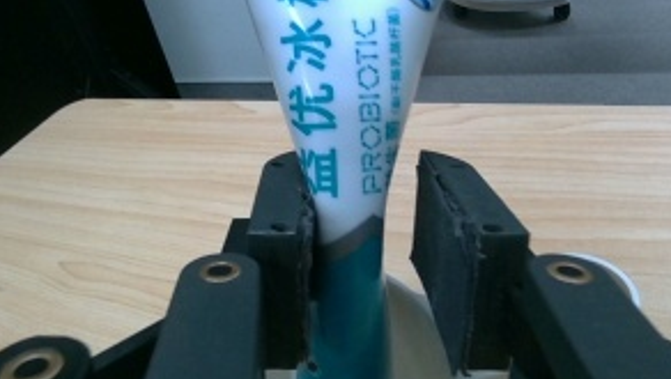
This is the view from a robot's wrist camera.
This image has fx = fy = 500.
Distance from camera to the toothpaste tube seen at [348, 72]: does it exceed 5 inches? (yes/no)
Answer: no
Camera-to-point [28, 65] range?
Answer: 48.2 inches
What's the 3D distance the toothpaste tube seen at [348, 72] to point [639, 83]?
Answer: 57.7 inches
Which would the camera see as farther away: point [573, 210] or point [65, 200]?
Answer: point [65, 200]
